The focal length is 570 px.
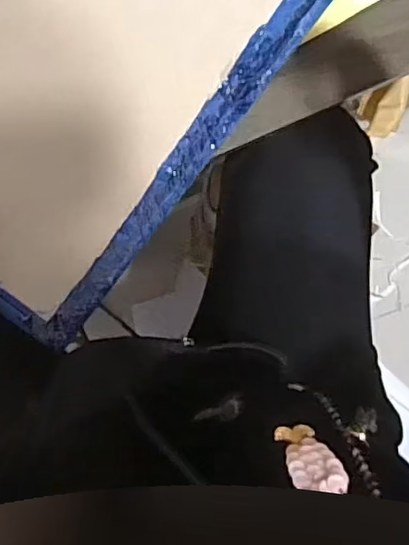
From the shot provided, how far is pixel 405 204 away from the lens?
1.22 m

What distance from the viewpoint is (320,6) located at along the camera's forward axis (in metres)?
0.25

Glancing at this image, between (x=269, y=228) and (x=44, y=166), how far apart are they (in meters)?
0.33

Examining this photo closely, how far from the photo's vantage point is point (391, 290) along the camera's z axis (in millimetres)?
1246

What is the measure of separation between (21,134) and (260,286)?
0.35 m

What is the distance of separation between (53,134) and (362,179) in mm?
368

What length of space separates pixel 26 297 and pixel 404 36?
0.39 m

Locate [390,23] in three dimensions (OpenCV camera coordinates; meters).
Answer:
(0.156, -0.215, 0.496)

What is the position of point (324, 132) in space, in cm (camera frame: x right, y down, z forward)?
(11.1, -13.8, 56.1)

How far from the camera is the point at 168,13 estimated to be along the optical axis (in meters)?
0.26

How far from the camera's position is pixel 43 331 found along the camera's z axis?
1.092 feet

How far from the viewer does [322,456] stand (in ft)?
1.08

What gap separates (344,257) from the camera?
22.65 inches

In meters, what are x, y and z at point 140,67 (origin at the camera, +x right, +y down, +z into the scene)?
(-0.032, -0.102, 0.270)

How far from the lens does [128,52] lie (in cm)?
26.7

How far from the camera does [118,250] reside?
31.0 centimetres
